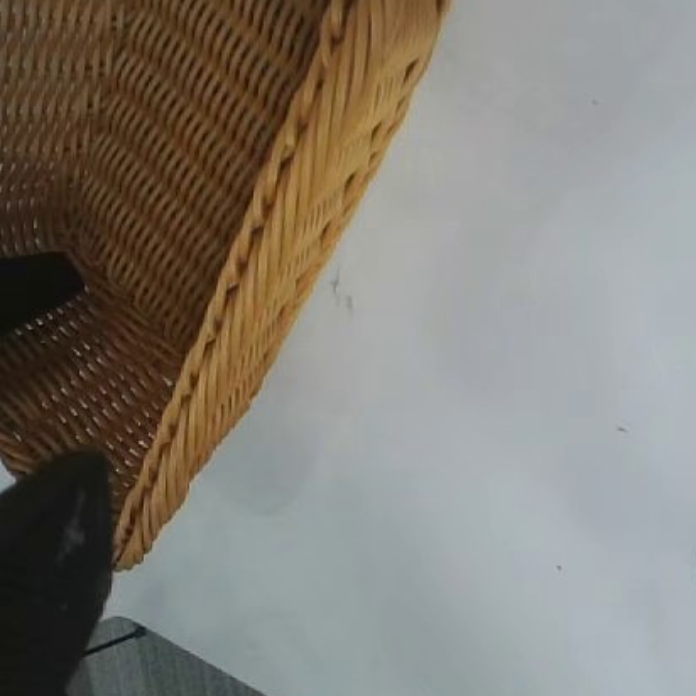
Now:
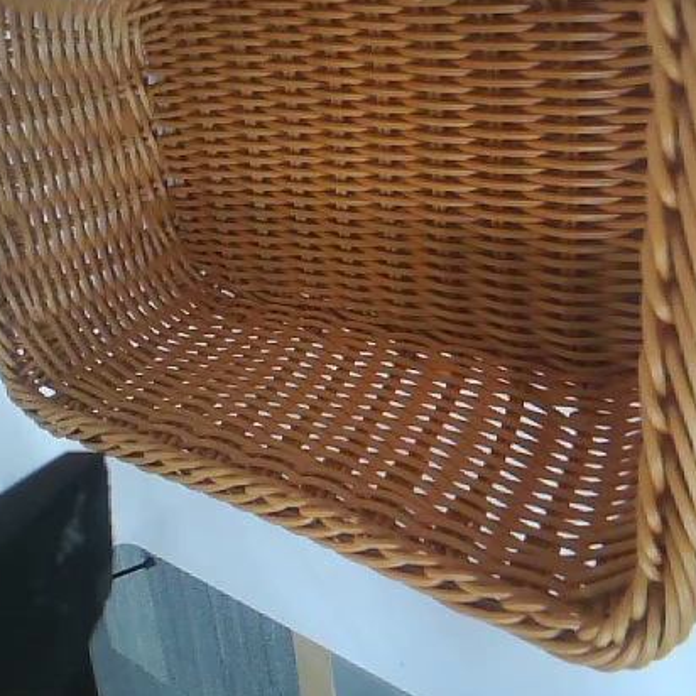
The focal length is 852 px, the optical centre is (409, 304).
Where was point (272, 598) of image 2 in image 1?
[267, 678]
